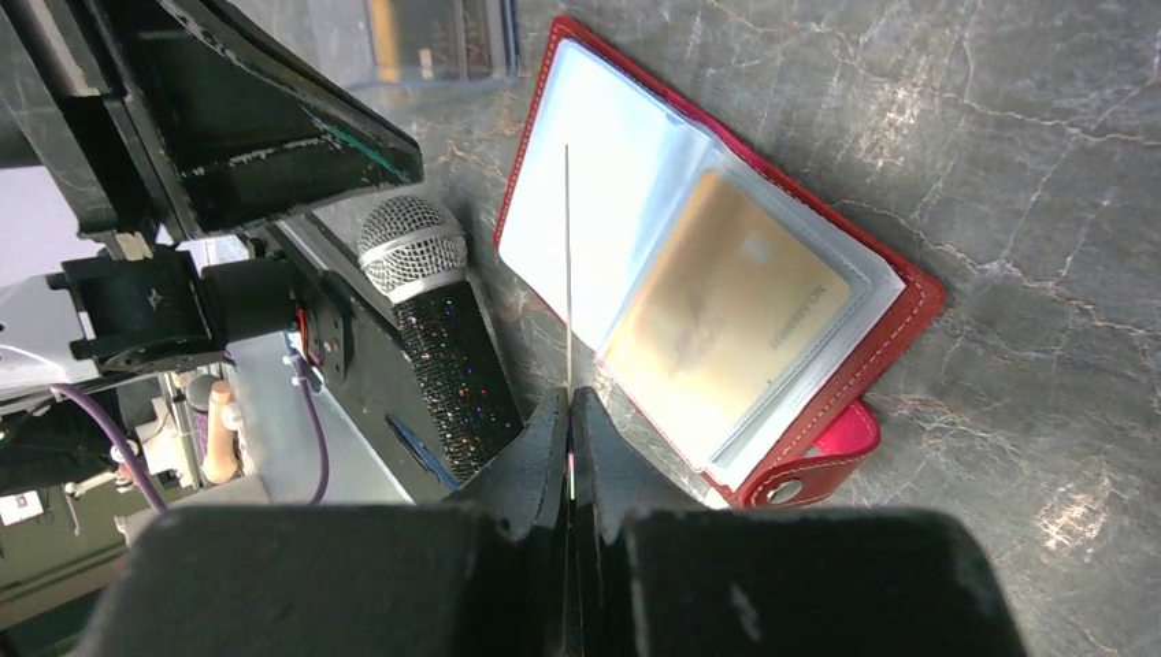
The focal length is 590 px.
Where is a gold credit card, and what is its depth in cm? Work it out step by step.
Position in the image: (740, 297)
Edge pixels: (649, 269), (778, 380)
Size in the image = √((778 - 649)² + (380 - 269)²) = 170 px
Real size ≈ 5.5 cm
Depth = focal length · real size / size in the image = 590 · 5.5 / 170 = 19.1 cm
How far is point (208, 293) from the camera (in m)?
0.43
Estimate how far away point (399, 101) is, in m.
0.31
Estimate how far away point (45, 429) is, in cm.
124.6
